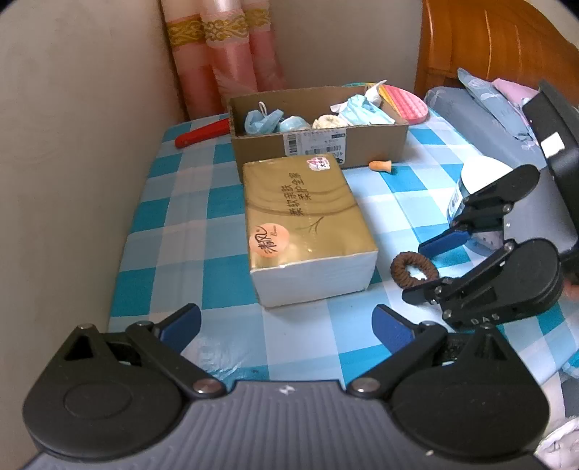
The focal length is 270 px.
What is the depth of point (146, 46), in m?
0.347
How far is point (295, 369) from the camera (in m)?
0.194
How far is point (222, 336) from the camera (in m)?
0.214
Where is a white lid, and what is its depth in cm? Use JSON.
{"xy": [481, 170], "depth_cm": 22.6}
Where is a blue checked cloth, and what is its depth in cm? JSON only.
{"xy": [185, 250], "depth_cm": 27.6}
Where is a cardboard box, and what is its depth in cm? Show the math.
Pixel: (310, 242)
Endpoints: (247, 236), (363, 219)
Size in the image = sqrt((363 - 247)**2 + (236 - 219)**2) = 117 px
Physical size ~ 9.1 cm
Distance from the camera = focal length * physical size / size in the image = 270 * 9.1 / 117 = 21.0 cm
